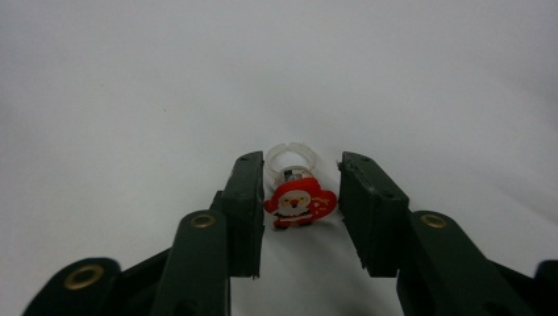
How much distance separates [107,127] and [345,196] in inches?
4.24

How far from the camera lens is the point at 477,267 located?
51mm

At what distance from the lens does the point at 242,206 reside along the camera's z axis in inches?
2.57

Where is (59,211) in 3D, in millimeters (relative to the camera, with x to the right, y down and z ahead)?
(-87, 21, 113)

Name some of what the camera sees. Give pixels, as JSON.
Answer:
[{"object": "Santa ring", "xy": [299, 198]}]

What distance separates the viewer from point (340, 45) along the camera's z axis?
0.14 metres

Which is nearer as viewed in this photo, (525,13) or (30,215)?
(30,215)

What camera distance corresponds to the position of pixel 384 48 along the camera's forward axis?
14.2 centimetres

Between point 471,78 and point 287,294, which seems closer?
point 287,294

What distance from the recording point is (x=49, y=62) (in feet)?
0.47

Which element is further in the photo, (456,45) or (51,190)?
(456,45)

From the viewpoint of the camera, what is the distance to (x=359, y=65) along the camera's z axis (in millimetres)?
138

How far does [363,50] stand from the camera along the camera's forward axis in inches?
5.59

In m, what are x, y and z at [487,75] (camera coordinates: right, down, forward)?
(0.099, -0.039, 0.135)

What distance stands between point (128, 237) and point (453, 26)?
182 mm

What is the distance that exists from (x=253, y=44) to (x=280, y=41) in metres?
0.01

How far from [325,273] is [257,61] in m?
0.10

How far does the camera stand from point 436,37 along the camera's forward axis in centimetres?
14.4
